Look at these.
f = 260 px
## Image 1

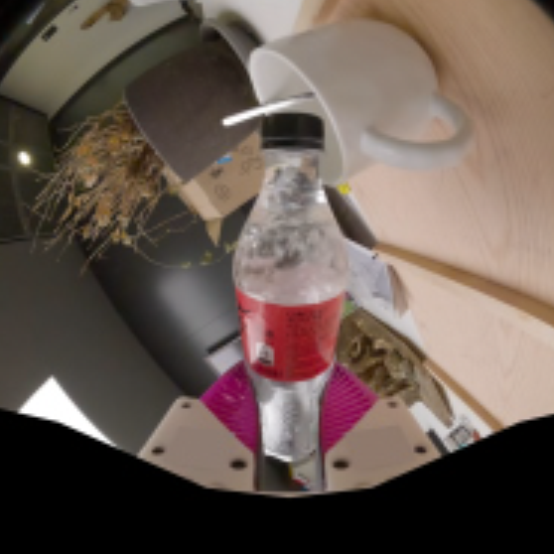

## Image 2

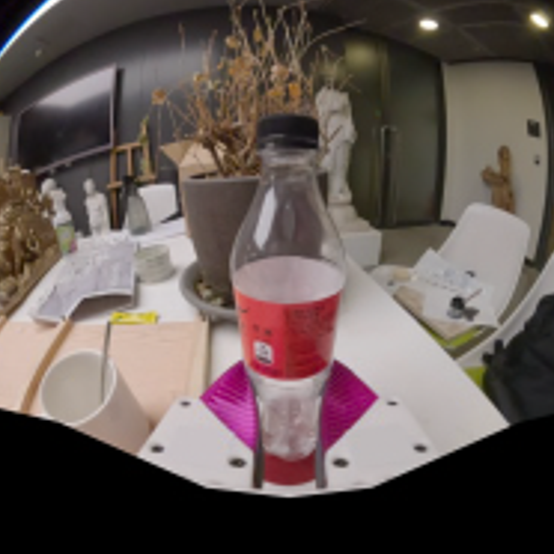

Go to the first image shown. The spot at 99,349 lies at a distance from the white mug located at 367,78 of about 2.56 meters.
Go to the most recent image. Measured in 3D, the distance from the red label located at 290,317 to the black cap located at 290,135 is 0.07 meters.
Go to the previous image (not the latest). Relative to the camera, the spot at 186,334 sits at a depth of 2.57 meters.
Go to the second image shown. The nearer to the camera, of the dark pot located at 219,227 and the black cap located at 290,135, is the black cap.
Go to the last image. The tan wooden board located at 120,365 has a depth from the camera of 0.28 meters.
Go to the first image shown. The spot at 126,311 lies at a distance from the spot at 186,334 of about 0.73 meters.
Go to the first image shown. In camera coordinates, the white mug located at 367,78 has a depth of 0.08 meters.
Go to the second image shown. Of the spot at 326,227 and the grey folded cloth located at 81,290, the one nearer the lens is the spot at 326,227.
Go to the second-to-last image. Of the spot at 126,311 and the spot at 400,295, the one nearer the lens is the spot at 400,295.
